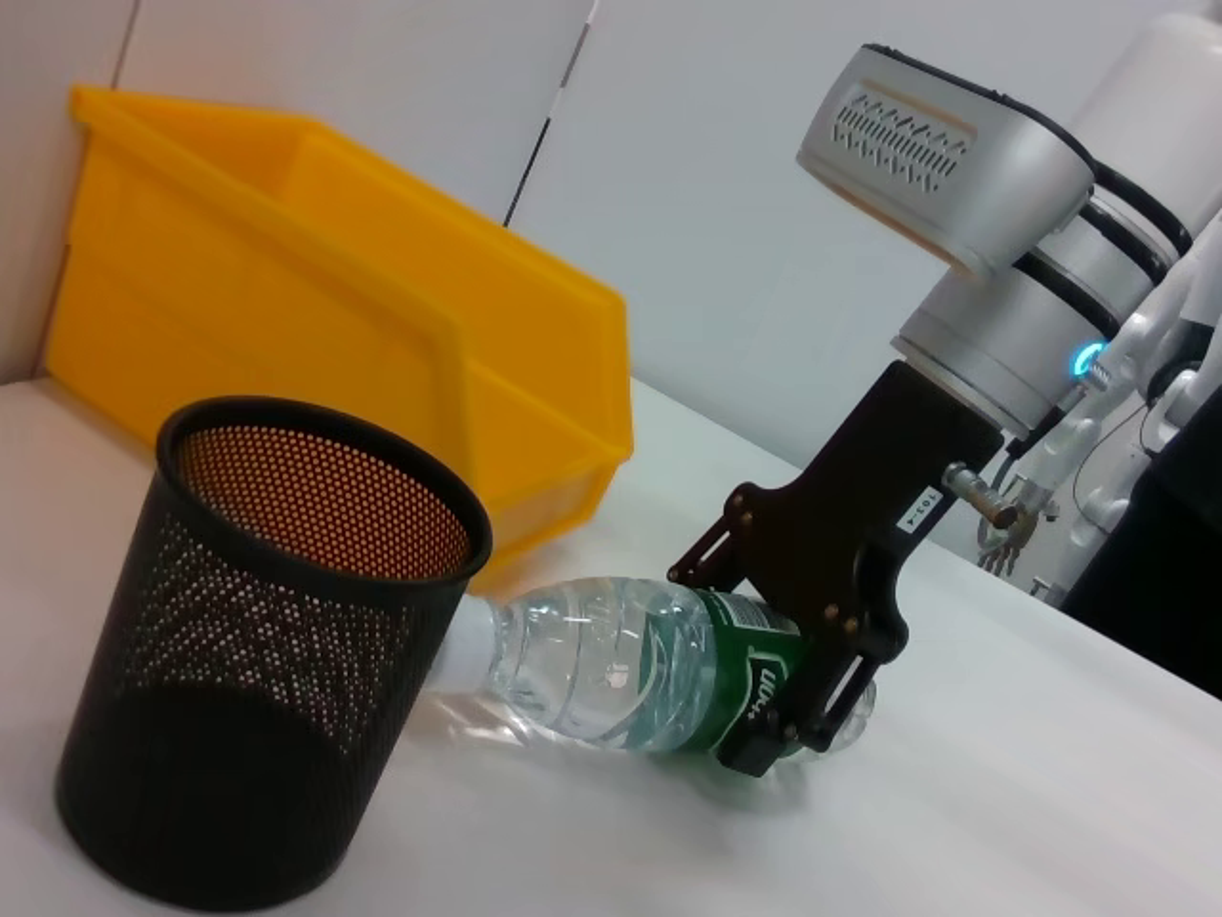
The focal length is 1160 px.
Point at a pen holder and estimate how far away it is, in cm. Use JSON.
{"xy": [270, 652], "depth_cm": 26.7}
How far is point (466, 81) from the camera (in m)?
0.690
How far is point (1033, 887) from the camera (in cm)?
46.1
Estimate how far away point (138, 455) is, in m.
0.464
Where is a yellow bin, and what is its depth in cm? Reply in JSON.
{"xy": [384, 325], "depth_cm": 41.0}
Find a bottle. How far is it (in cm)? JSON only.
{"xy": [594, 669], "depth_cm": 37.5}
